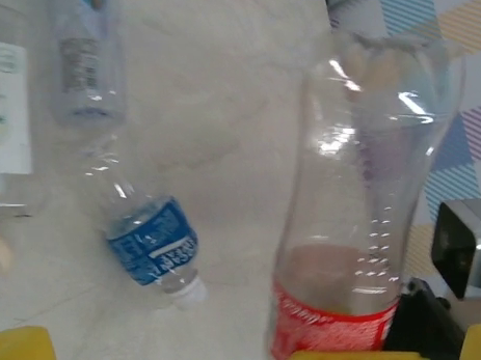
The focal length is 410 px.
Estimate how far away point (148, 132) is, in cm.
39.4
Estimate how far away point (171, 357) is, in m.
0.36
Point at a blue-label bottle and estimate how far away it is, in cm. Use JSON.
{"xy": [151, 244], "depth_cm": 30.7}
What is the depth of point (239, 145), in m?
0.49
